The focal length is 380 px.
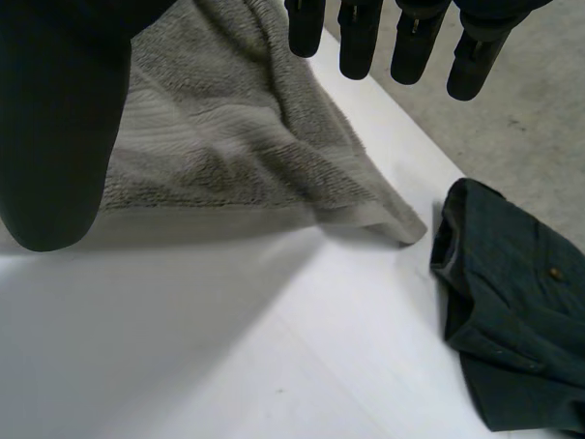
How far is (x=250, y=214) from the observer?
0.239 meters

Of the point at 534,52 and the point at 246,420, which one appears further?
the point at 534,52

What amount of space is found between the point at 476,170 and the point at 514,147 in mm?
66

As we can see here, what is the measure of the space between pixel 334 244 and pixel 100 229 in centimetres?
15.7

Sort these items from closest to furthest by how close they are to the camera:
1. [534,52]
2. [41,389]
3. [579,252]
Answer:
1. [41,389]
2. [579,252]
3. [534,52]

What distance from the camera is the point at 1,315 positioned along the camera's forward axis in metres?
0.137

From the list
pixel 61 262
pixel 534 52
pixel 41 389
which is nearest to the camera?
pixel 41 389

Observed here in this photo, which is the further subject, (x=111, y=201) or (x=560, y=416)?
(x=560, y=416)

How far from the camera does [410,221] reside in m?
0.324

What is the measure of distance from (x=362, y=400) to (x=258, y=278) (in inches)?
3.54

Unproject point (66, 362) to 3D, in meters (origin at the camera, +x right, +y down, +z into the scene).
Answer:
(-0.084, 0.053, 0.141)

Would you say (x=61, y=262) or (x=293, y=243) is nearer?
(x=61, y=262)

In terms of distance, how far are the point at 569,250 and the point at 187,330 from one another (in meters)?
0.407

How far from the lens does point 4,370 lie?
129mm

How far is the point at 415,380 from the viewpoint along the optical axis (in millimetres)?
249

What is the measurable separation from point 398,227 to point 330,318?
0.110 meters

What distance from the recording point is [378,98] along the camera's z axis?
586 mm

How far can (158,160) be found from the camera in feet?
0.682

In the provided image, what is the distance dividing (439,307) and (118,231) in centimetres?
25.5

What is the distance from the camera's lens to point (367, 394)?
0.220 meters

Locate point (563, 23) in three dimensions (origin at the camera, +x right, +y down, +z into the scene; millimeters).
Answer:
(363, -263, 508)

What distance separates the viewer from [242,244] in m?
0.222

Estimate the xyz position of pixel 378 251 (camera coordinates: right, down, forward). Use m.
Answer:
(0.069, 0.026, 0.309)
